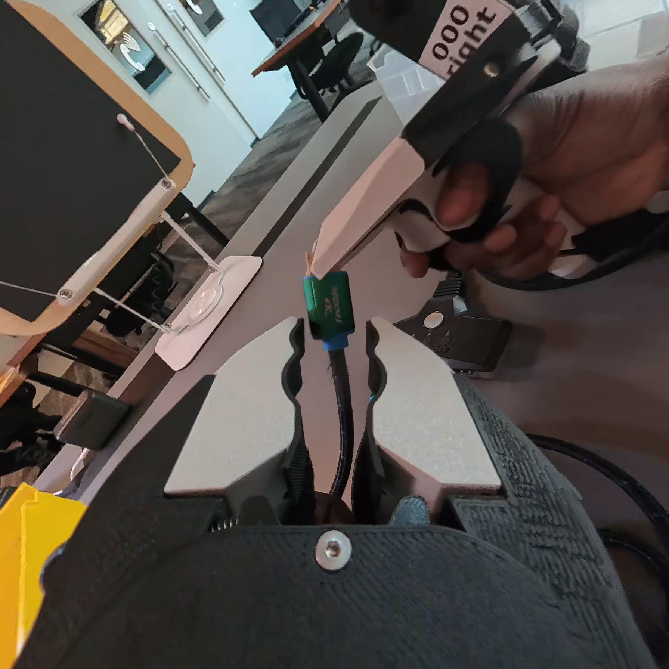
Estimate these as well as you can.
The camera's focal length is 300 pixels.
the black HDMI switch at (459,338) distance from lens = 0.205 m.
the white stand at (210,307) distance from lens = 0.502 m.
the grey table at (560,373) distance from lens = 0.177 m.
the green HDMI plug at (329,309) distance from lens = 0.125 m.
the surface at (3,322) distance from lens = 0.354 m.
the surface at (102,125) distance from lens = 0.392 m.
